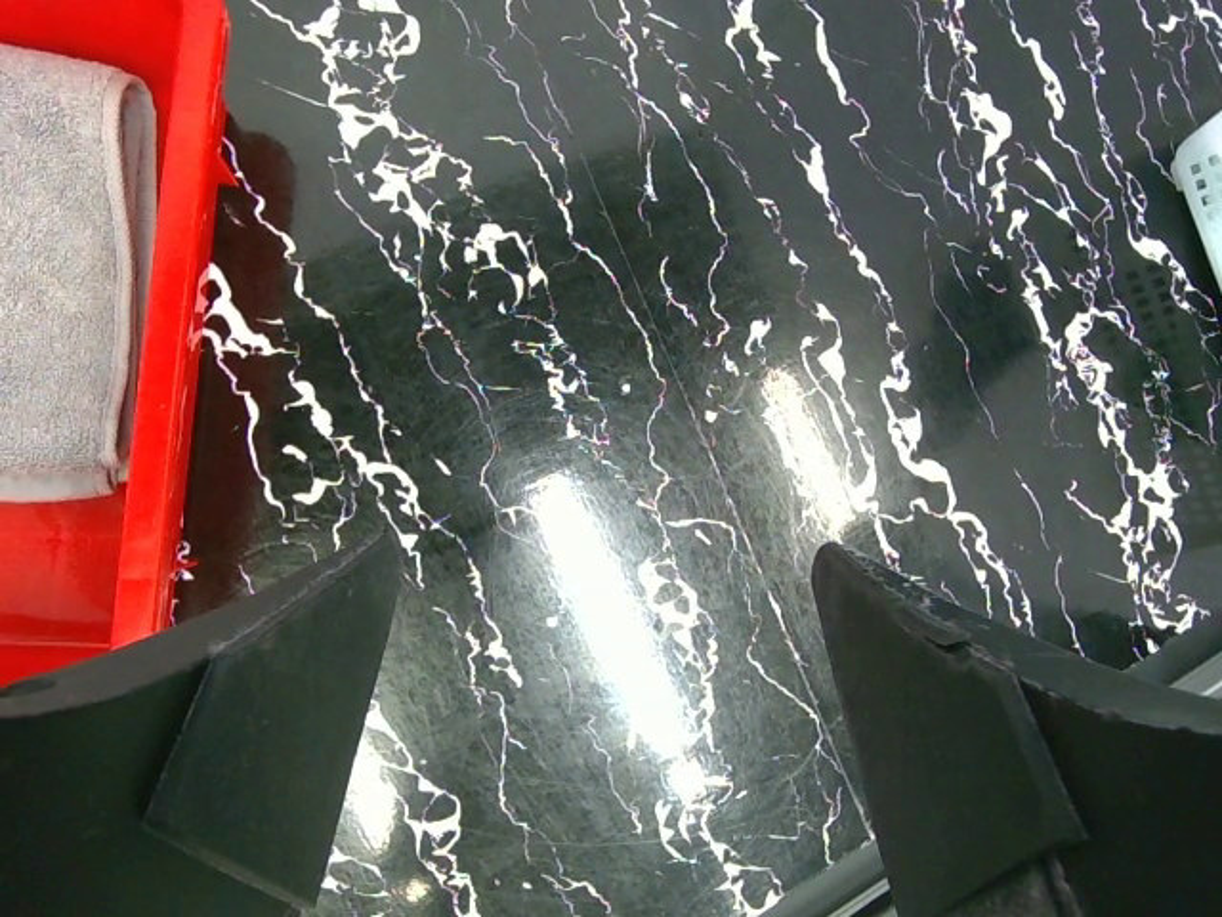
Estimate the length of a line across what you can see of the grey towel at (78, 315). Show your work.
Real size ≈ 18.2 cm
Edges: (78, 62), (78, 497)
Size in pixels = 497 - 62 = 435 px
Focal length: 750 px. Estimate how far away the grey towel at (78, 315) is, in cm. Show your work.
Depth = focal length · real size / size in pixels = 750 · 18.2 / 435 = 31.4 cm
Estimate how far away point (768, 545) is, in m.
0.408
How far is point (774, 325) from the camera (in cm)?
41.2
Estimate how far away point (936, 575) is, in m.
0.432
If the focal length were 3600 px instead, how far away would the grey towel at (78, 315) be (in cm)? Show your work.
Depth = focal length · real size / size in pixels = 3600 · 18.2 / 435 = 150.6 cm
